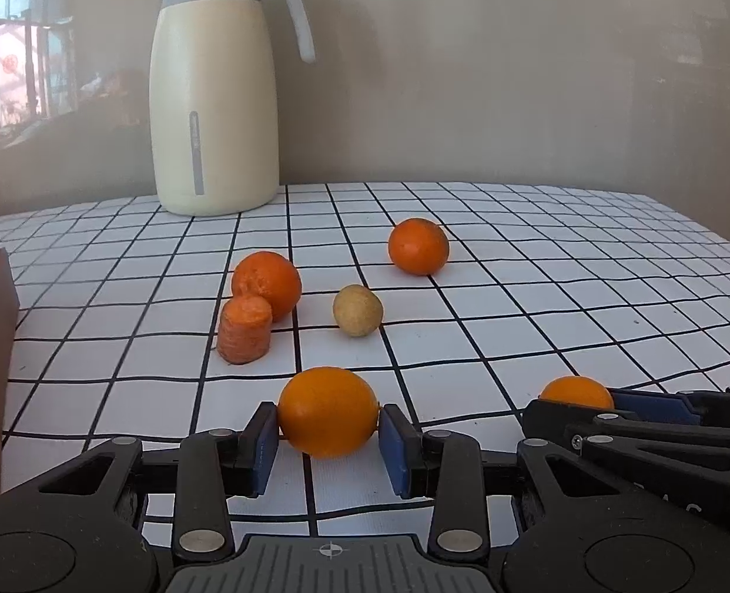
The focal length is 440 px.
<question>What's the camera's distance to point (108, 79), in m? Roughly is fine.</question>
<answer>roughly 0.43 m</answer>
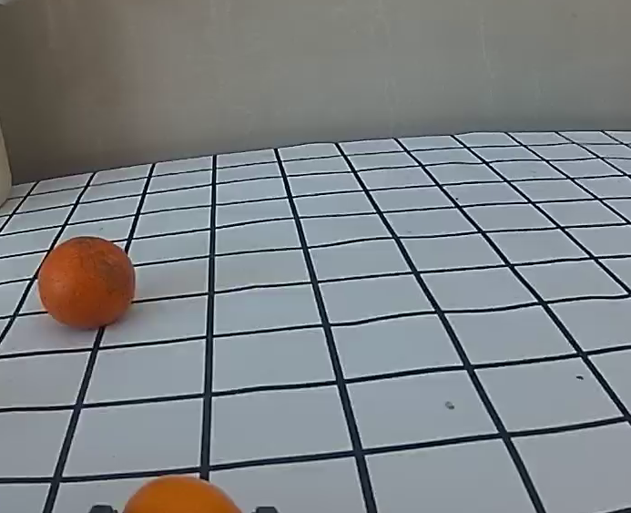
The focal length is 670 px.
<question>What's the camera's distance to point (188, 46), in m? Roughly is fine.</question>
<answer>roughly 0.51 m</answer>
